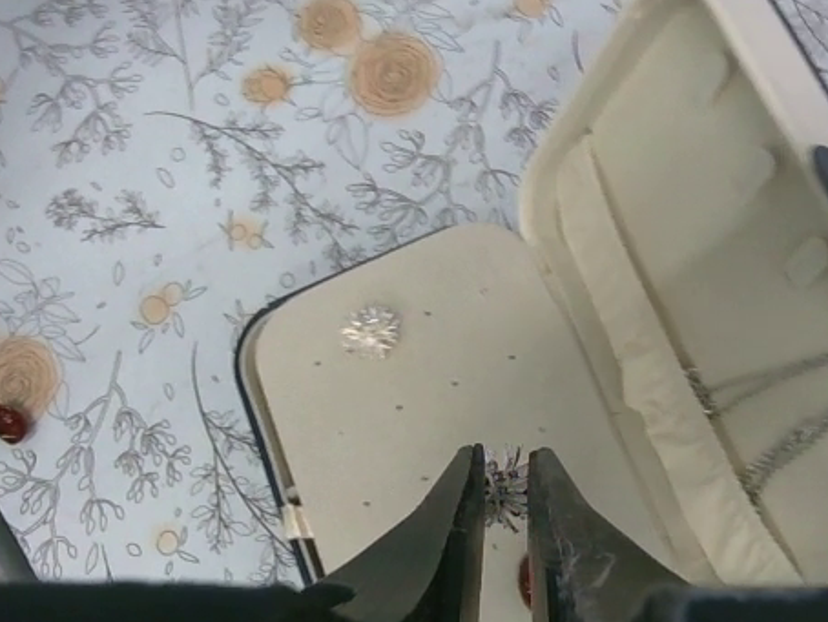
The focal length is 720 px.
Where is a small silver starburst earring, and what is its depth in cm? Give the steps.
Pixel: (369, 336)
Edges: (341, 331), (400, 331)
Size in pixels = 400 − 341 = 59 px
Physical size ≈ 2.0 cm
Depth = focal length × physical size / size in pixels = 720 × 2.0 / 59 = 24.4 cm
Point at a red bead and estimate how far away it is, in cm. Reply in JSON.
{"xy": [8, 424], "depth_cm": 28.1}
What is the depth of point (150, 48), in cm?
31.6
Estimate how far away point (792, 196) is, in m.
0.160
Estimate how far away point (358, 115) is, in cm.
29.9
